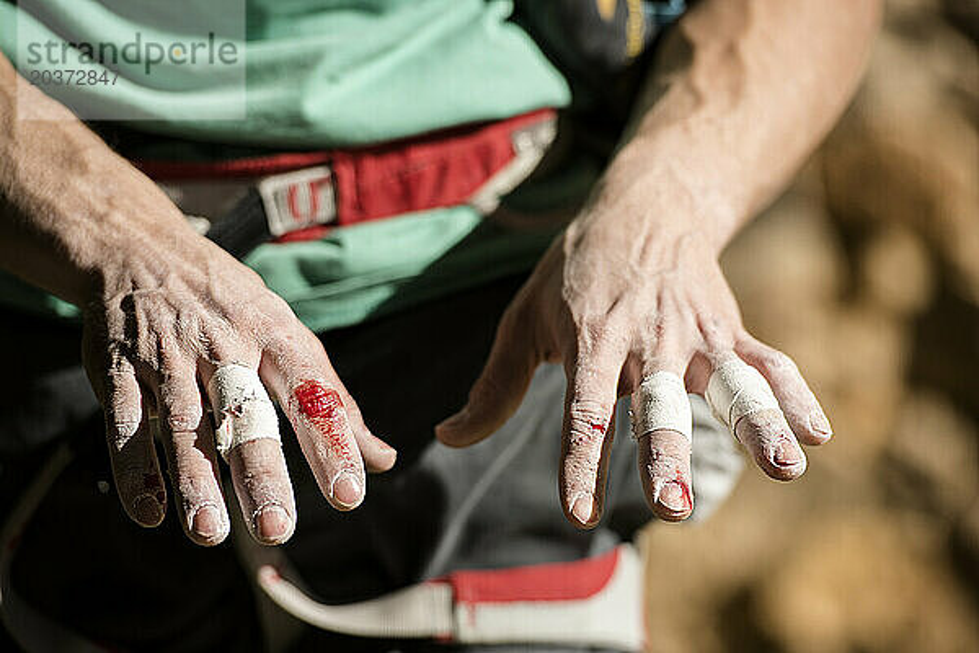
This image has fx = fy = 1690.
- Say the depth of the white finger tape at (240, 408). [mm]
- Roughly 745 millimeters.
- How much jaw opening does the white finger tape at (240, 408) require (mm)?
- Roughly 26 millimeters.
